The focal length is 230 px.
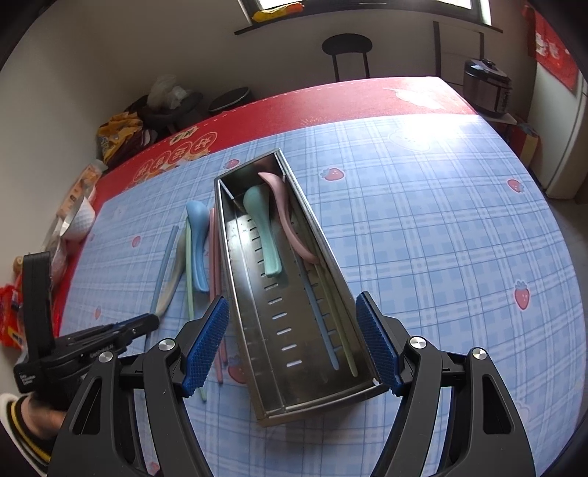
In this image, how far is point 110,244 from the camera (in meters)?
0.382

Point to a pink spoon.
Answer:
[284, 214]

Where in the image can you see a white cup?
(83, 220)

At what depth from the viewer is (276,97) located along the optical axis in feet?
1.548

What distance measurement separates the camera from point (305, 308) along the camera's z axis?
0.668 ft

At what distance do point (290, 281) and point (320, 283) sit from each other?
3.1 cm

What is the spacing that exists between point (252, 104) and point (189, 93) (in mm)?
728

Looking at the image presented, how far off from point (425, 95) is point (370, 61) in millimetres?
846

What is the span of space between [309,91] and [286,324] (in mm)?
500

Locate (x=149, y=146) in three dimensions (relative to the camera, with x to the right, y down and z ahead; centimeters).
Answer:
(-63.7, -44.1, 81.3)

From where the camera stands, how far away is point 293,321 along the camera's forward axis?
0.201 metres

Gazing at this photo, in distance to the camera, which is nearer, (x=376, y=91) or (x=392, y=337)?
(x=392, y=337)

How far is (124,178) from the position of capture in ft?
1.782

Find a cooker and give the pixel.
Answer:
(485, 86)

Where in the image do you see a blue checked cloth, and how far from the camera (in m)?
[441,239], 0.194 m

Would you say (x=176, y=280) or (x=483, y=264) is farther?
(x=176, y=280)

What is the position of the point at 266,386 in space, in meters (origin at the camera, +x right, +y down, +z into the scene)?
(-0.020, 0.118, 0.161)

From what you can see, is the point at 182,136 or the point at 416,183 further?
the point at 182,136

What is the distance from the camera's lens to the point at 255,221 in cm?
26.6

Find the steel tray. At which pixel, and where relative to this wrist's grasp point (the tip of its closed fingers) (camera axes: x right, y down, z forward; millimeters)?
[243, 312], offset (-42, 23, 57)

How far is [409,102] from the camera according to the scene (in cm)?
32.7

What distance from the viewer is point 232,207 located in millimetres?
293

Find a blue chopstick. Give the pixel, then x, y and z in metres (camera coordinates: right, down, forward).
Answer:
[320,316], at (0.027, 0.064, 0.193)
